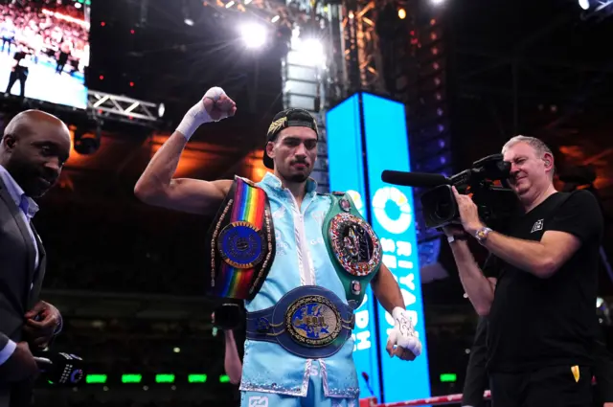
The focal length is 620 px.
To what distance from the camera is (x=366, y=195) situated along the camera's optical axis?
6.35 meters

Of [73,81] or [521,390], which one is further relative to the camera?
[73,81]

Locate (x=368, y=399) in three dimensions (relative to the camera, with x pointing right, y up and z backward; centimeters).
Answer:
(50, -160, -507)

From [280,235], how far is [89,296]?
38.9 ft

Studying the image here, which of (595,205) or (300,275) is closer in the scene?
(300,275)

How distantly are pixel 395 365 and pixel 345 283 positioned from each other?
4073mm

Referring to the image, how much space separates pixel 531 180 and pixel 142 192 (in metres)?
1.58

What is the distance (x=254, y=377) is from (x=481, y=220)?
1.09 m

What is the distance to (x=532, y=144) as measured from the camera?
262 cm

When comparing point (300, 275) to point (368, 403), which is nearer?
point (300, 275)

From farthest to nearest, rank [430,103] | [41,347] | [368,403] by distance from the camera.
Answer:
[430,103], [368,403], [41,347]

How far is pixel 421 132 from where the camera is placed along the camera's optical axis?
7.90 metres

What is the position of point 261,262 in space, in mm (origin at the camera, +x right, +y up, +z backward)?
(-150, -200, -2088)

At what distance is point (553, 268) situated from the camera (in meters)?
2.30

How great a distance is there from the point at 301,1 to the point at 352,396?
24.5ft

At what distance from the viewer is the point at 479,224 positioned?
239 cm

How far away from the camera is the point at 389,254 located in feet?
20.8

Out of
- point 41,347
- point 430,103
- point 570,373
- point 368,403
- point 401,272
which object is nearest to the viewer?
point 41,347

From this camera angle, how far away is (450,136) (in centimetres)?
755

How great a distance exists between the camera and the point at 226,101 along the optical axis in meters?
2.22

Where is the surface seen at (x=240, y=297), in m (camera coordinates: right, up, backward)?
(-0.22, -0.31, -2.08)

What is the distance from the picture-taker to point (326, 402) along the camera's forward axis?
6.36 feet

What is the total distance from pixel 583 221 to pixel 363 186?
4.03 m
